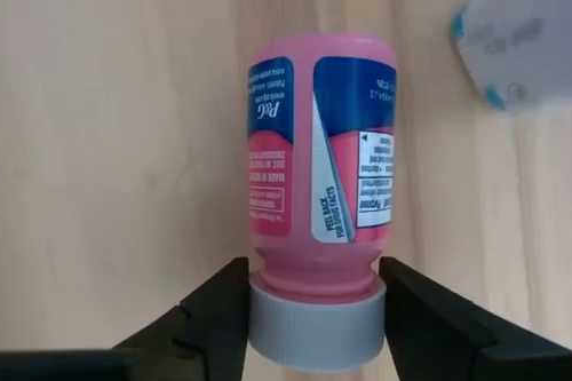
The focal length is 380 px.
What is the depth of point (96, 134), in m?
0.122
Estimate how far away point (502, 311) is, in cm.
13.5
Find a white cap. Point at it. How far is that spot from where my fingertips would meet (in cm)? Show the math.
Where the fingertips would meet: pixel (320, 271), depth ≈ 10.9 cm
White cap: pixel (317, 338), depth ≈ 8.7 cm
Ahead = object depth - fingertip depth = 8.7 - 10.9 = -2.2 cm
Right of the fingertips ≈ -0.3 cm
Down from the fingertips ≈ 1.2 cm
Total distance = √(ahead² + right² + down²) = √((-2.2)² + (-0.3)² + 1.2²) = 2.5 cm
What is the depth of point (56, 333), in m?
0.131
